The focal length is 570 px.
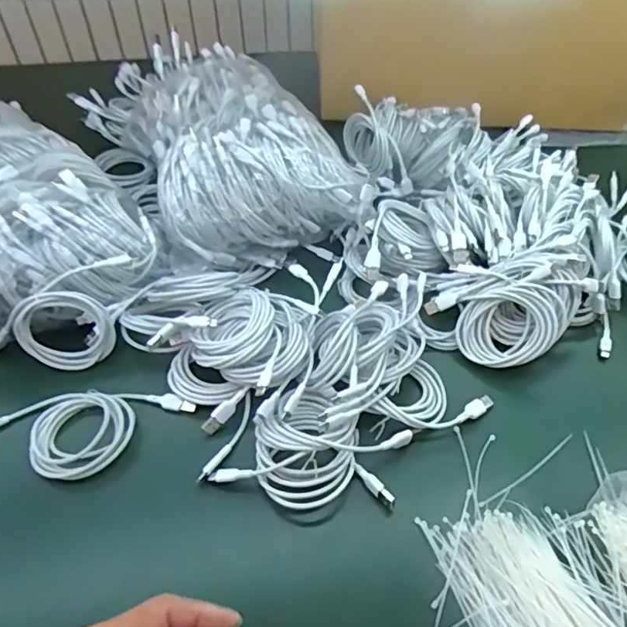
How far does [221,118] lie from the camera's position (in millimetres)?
657

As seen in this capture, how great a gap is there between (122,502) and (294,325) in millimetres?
259

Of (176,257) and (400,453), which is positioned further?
(176,257)

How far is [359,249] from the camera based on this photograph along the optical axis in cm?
65.2

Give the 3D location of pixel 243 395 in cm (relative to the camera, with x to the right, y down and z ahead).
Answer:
(-6.4, 7.6, 52.8)

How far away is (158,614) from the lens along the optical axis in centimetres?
34.3

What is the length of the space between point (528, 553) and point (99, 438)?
0.37m

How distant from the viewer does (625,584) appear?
0.41 m

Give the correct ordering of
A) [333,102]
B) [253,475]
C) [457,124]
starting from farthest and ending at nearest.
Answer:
[333,102]
[457,124]
[253,475]

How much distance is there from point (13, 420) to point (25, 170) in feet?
0.83

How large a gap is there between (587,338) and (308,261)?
32.2 centimetres

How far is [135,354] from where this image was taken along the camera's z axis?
613 millimetres

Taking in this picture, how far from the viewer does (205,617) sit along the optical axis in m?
0.35

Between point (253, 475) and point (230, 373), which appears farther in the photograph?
point (230, 373)

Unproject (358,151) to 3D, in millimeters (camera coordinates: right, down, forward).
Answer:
(64, -227, 794)

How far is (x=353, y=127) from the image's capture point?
2.409 ft

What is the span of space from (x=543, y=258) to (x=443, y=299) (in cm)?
10.6

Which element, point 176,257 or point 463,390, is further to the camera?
point 176,257

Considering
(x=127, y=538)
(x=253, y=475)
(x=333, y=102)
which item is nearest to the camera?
(x=253, y=475)

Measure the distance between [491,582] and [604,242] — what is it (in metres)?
0.38

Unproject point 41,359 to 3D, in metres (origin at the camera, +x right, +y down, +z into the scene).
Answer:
(-0.260, 0.044, 0.567)

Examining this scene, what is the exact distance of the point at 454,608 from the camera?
16.06 inches

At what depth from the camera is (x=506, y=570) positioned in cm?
41.6
